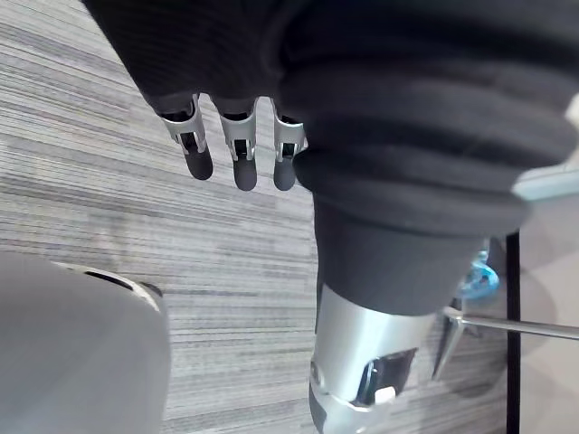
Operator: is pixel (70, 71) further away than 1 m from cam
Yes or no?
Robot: no
